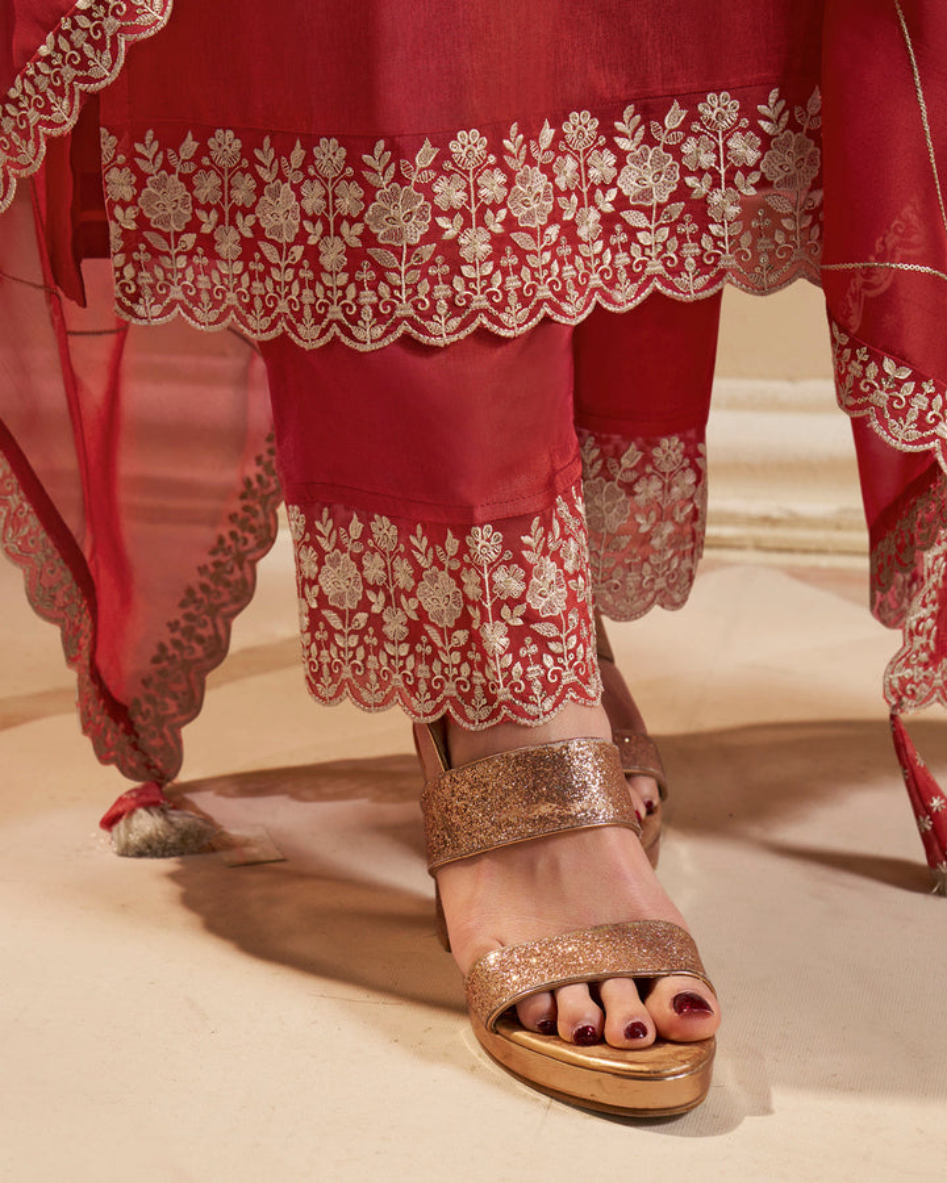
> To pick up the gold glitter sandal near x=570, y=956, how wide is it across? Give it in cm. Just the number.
9.3
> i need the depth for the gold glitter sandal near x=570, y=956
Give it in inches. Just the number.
38.6
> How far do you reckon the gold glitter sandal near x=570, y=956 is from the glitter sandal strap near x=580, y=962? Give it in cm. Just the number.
0.6
